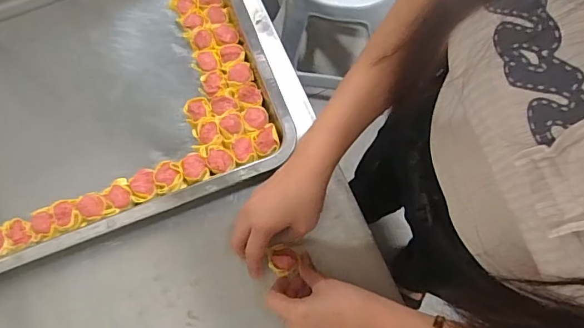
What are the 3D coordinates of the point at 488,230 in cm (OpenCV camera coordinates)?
(13.9, 4.7, 31.5)

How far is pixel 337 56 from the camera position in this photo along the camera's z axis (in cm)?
143.1

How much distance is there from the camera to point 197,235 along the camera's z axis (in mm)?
515

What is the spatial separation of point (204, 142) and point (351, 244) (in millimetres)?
207

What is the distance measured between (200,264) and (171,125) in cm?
17.7

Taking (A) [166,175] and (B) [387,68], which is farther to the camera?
(A) [166,175]

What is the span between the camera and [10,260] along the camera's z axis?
0.467m

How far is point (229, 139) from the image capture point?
0.515 meters

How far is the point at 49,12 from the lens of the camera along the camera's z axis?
61.0 cm

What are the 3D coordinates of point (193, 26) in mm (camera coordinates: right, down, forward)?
(-122, -172, 555)

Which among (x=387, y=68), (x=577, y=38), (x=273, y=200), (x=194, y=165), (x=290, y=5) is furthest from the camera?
(x=290, y=5)

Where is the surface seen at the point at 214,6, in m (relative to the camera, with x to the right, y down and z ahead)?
(-0.097, -0.199, 0.562)

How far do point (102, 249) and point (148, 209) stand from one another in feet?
0.297

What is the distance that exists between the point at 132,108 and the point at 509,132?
0.465 meters

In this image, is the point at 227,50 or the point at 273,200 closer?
the point at 273,200

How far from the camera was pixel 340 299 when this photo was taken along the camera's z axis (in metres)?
0.419

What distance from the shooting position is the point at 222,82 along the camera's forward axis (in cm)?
52.9

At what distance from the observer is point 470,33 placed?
0.729ft

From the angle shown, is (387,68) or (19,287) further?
(19,287)

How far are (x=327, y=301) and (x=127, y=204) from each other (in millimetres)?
249

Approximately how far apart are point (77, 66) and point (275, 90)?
0.274 metres

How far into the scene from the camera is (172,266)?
0.507 meters

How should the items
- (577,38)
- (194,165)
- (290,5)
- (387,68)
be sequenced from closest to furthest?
(577,38) < (387,68) < (194,165) < (290,5)
